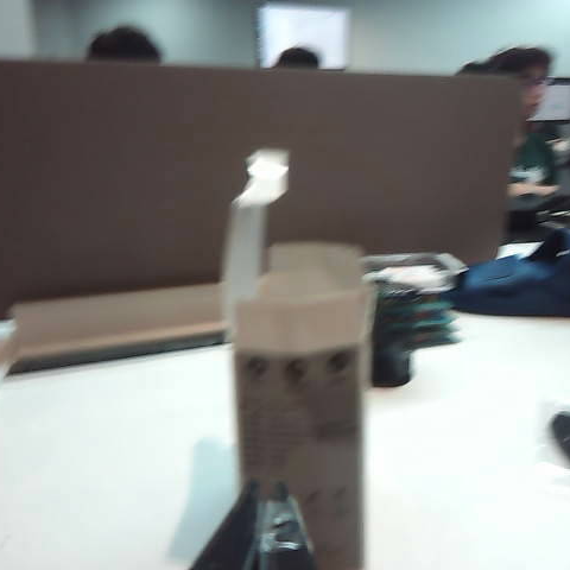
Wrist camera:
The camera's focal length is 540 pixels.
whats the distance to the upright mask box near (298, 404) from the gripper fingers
Estimated at 212 millimetres.
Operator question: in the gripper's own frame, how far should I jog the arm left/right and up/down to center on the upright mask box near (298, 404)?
It's 3 millimetres to the left and 127 millimetres down.
